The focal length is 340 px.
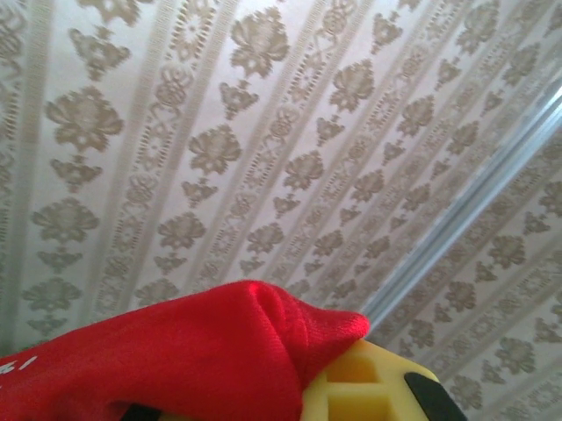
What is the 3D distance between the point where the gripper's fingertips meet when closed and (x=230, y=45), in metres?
0.33

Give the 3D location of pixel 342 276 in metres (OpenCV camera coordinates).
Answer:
(0.129, 0.144, 0.748)

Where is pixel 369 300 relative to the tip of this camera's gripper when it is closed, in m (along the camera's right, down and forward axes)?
(0.218, 0.196, 0.787)

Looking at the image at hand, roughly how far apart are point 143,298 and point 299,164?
325 mm

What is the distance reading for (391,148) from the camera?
21.38 inches

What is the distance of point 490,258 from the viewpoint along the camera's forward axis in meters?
0.69

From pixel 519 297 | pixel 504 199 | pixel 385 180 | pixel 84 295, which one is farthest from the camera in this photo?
pixel 504 199

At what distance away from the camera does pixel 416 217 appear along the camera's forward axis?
70.8cm

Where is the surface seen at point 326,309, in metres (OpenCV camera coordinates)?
(0.100, 0.234, 0.814)

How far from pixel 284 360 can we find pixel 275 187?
0.44 meters

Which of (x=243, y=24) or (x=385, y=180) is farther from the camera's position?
(x=385, y=180)

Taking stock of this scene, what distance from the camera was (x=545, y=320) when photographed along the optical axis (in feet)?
1.97

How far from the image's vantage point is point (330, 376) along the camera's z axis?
71 millimetres

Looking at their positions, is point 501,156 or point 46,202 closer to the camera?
point 46,202

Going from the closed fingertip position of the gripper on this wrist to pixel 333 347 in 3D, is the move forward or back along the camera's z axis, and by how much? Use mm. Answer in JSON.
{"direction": "back", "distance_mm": 21}

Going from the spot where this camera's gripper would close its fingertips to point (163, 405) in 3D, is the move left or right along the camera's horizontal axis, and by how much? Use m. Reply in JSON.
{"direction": "left", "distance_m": 0.022}

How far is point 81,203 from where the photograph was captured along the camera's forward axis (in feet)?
1.30

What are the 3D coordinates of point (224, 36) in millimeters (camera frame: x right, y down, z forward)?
(-60, -175, 341)

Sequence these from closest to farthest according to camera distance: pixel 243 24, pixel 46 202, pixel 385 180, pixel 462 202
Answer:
pixel 243 24
pixel 46 202
pixel 385 180
pixel 462 202

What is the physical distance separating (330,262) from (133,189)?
0.41 meters

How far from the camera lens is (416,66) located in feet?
1.50

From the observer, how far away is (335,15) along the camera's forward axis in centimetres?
37.0

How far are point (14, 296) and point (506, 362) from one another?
0.82m

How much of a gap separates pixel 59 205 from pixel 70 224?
0.03 m

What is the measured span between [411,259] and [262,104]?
56.6cm

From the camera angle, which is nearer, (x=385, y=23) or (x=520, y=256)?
(x=385, y=23)

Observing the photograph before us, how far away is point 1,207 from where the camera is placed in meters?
0.36
